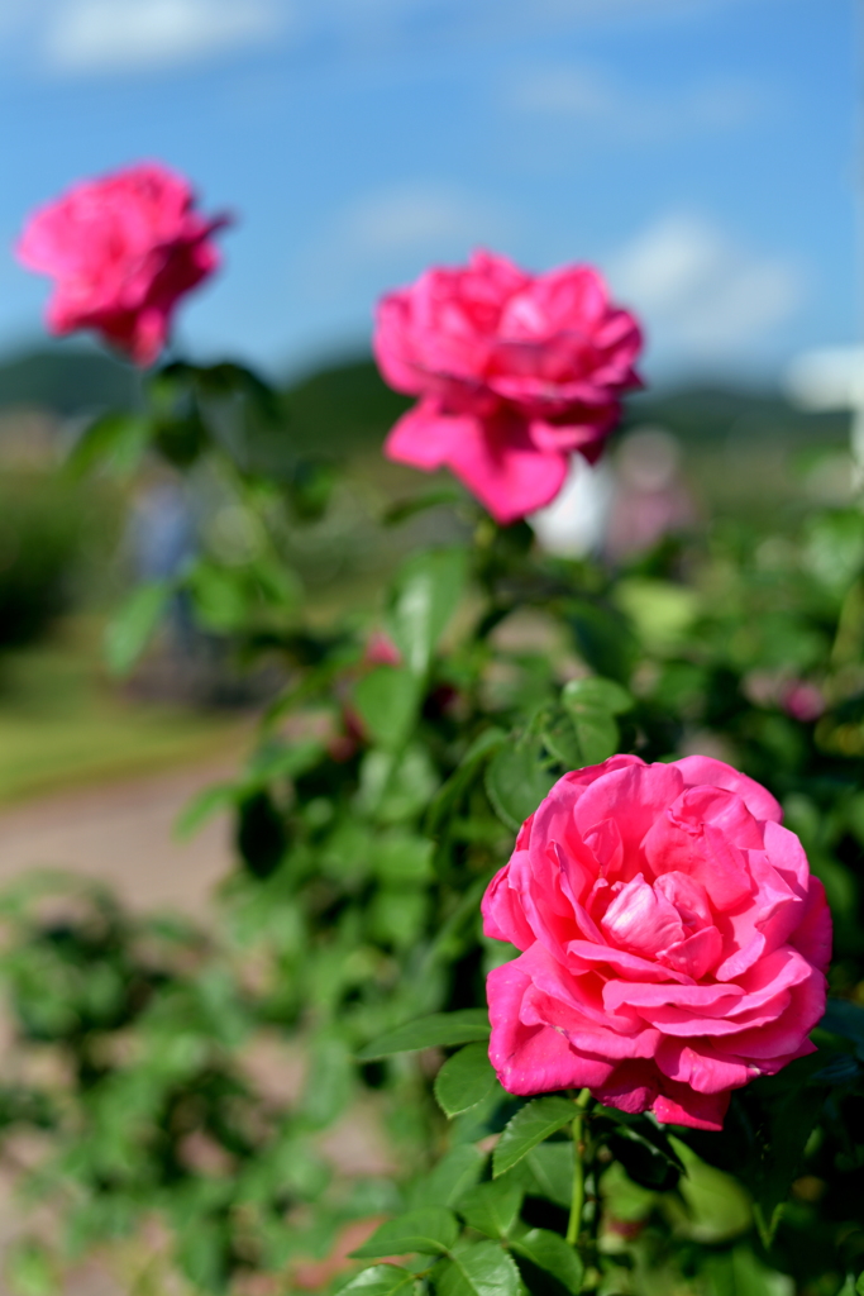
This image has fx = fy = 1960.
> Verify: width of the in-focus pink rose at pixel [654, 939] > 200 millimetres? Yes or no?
no
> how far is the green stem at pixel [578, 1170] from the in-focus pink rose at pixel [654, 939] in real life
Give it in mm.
107
